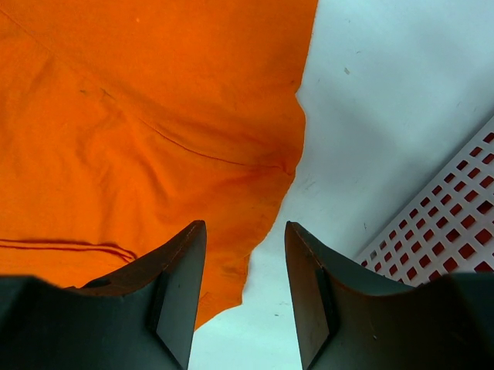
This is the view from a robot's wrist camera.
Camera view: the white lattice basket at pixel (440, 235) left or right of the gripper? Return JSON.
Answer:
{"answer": "right"}
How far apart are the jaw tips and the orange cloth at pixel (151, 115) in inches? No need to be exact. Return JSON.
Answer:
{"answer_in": 3}
